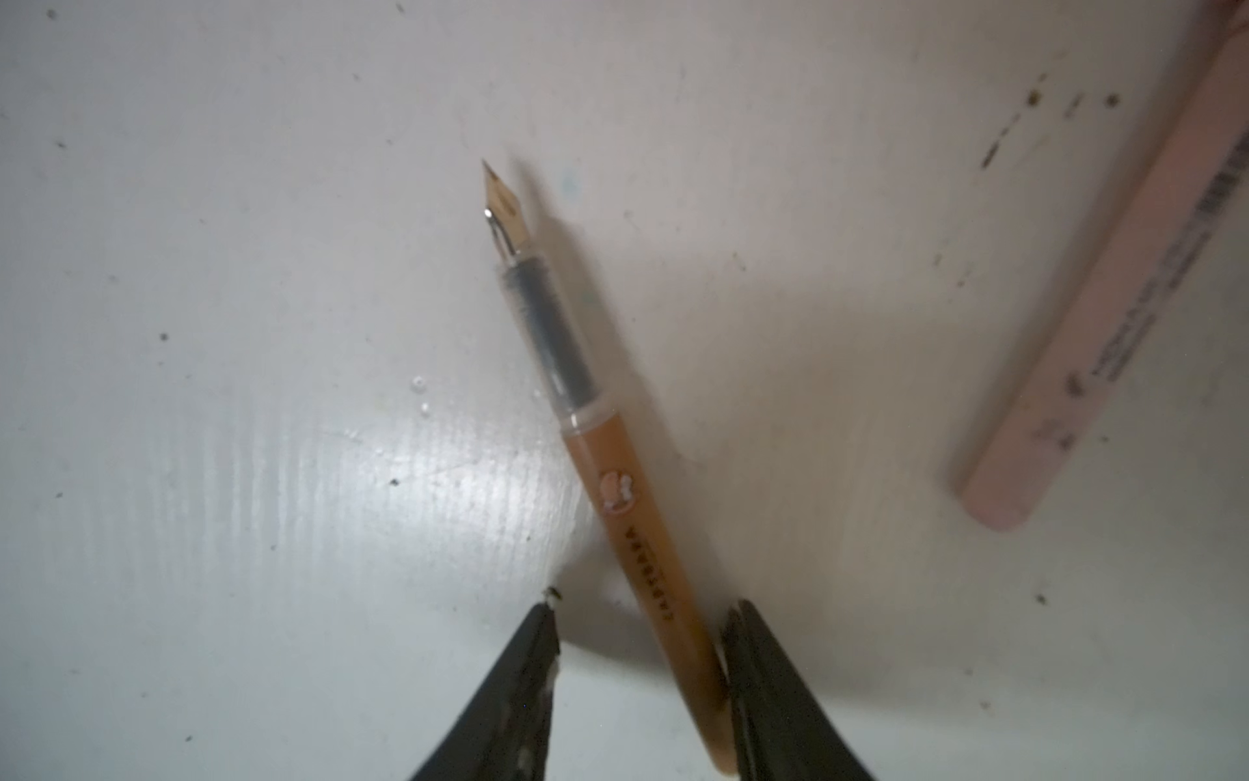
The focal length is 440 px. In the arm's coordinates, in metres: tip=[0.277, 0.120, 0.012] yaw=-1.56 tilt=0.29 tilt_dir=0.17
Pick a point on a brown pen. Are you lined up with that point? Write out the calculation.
Brown pen: at (635, 528)
Where the gripper would land: (636, 616)
Gap right in the picture ≈ 0.000 m
Gap up in the picture ≈ 0.025 m
Picture right, in the arm's axes = (cos(yaw), sin(yaw)) = (cos(-1.56), sin(-1.56)) = (0.011, -1.000)
Picture up, in the arm's axes = (-sin(yaw), cos(yaw)) = (1.000, 0.011)
Move = gap right × picture right + gap up × picture up = 0.000 × (0.011, -1.000) + 0.025 × (1.000, 0.011) = (0.025, 0.000) m
Target = tip + move = (0.277, 0.120) + (0.025, 0.000) = (0.302, 0.120) m
Length of the move = √(0.025² + 0.000²) = 0.025 m
Lined up (within 0.02 m)? 0.025 ≥ 0.02, so no
